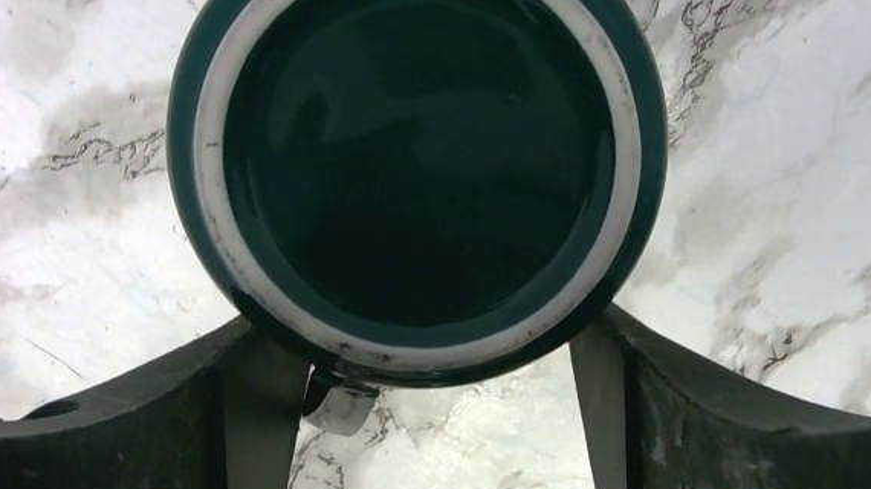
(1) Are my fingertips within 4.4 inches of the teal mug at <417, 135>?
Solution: yes
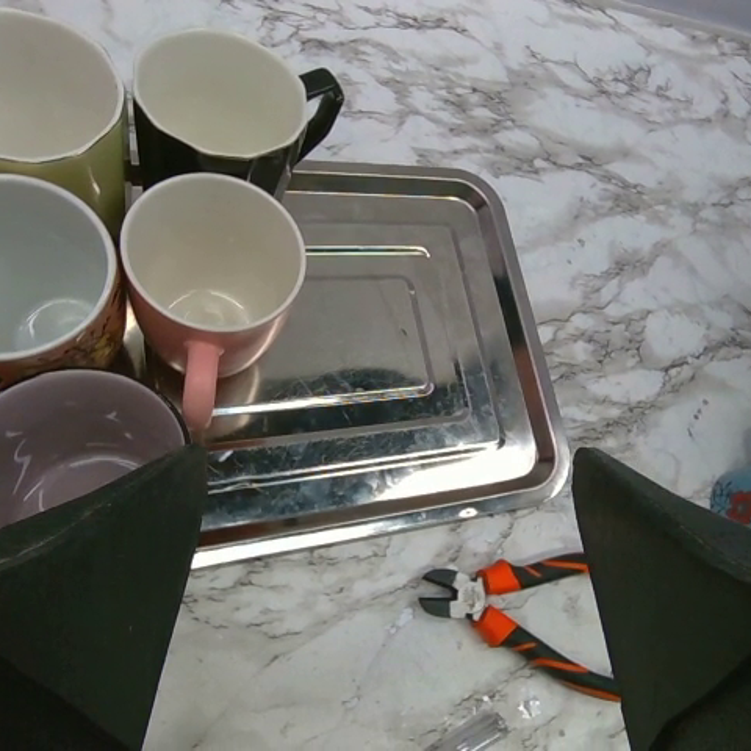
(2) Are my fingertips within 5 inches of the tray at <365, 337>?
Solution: no
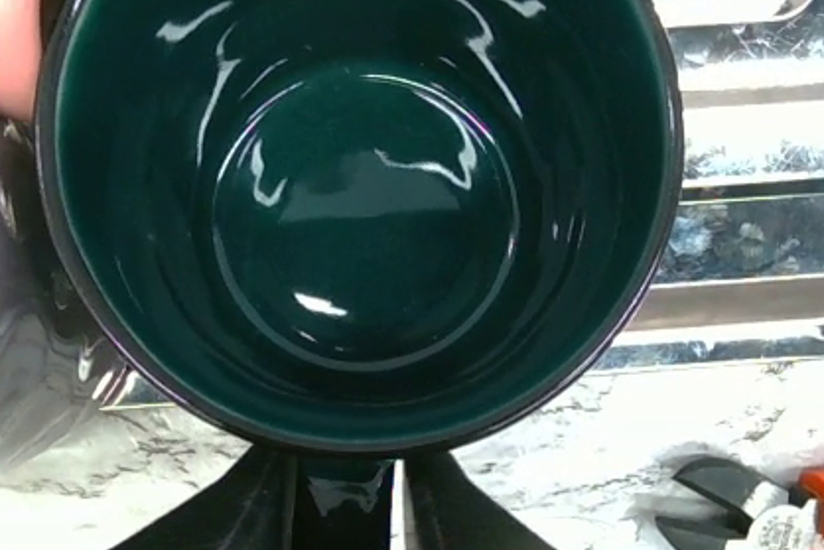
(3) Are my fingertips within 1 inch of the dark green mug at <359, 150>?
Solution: no
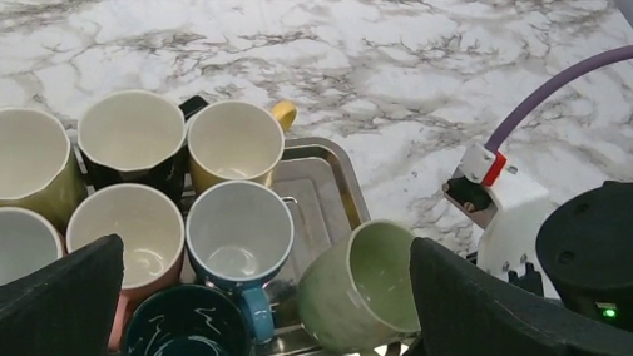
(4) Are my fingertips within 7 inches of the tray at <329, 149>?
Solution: no
